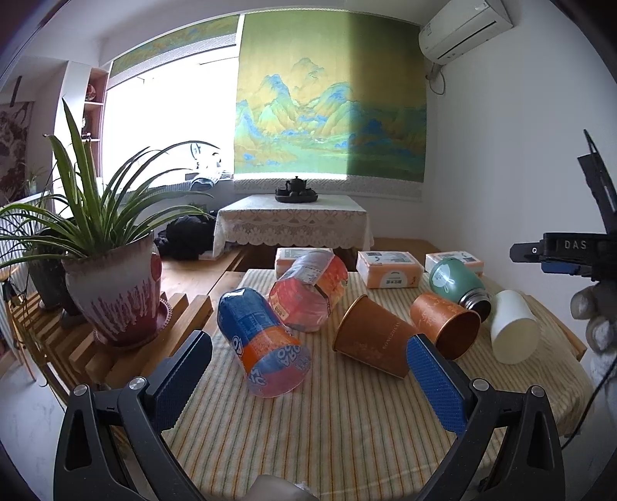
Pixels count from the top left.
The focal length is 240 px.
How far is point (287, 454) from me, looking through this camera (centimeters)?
14.8 cm

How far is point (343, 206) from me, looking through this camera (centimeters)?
116.5 cm

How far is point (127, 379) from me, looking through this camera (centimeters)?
21.0 cm

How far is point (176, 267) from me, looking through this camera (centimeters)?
121.5 cm

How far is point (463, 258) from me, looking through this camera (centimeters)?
43.5 cm

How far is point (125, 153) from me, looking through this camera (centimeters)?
191.0 cm

